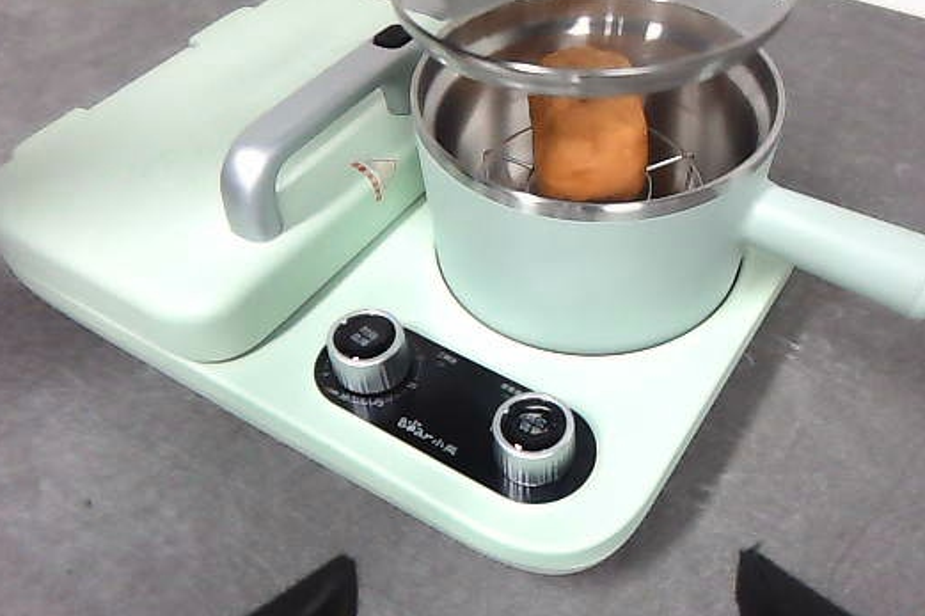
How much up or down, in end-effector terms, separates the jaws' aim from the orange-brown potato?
4.8 cm up
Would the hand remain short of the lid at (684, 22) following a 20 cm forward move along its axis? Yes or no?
yes
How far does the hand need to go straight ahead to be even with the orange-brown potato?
~24.2 cm
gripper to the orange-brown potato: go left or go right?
right
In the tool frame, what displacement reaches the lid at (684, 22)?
6.5 cm right; 9.5 cm up; 30.4 cm forward
